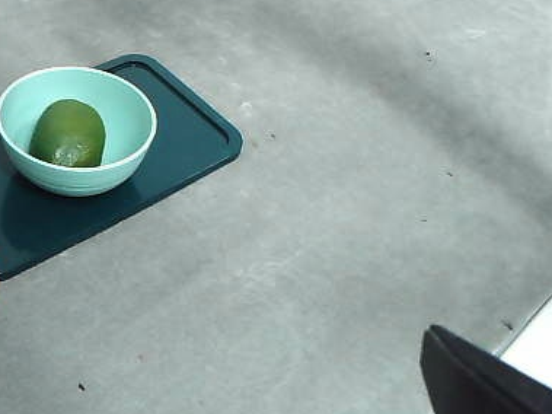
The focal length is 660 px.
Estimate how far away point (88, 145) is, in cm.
50.8
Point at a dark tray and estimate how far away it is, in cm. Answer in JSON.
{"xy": [22, 225], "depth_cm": 49.3}
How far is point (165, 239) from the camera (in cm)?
50.8
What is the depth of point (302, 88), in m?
0.67
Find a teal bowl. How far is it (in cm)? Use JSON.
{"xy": [127, 111], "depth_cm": 53.7}
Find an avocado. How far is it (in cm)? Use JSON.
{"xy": [69, 137], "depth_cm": 50.4}
